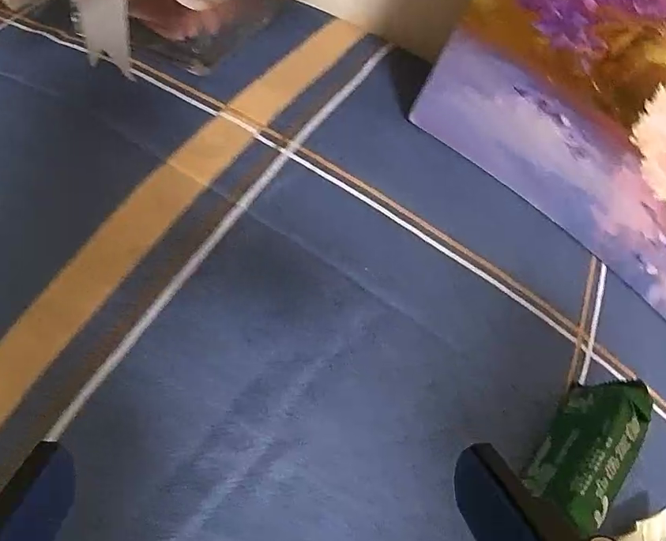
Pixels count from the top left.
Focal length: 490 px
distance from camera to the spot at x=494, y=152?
27.8cm.
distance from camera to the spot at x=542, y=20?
21.7cm.
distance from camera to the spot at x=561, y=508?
16.3cm.
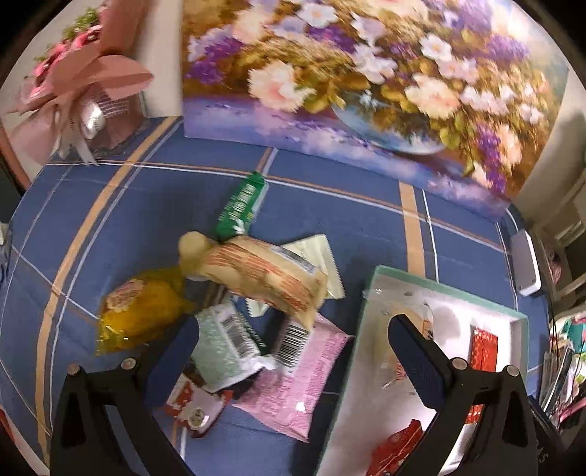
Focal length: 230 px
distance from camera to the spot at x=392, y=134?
25.3cm.
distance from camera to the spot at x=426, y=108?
20.9cm.
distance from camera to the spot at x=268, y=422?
13.5cm.
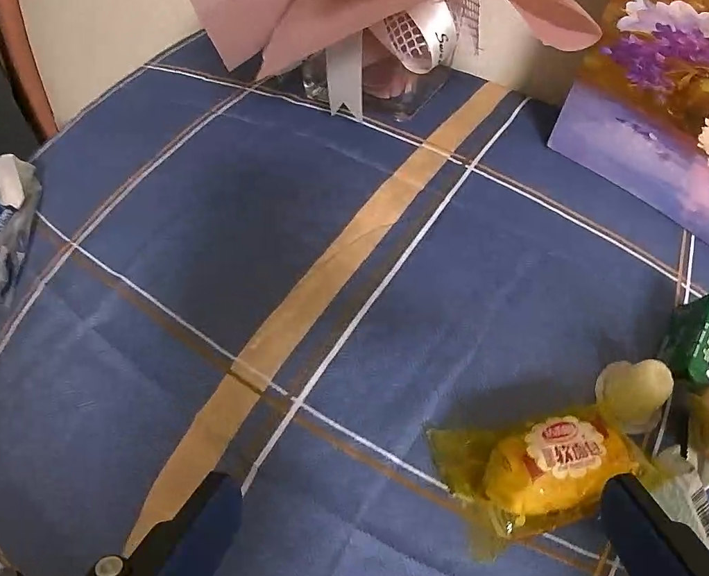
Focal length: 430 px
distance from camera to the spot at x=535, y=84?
37.6cm.
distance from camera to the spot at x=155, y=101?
39.0cm.
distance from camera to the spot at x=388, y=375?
22.9cm.
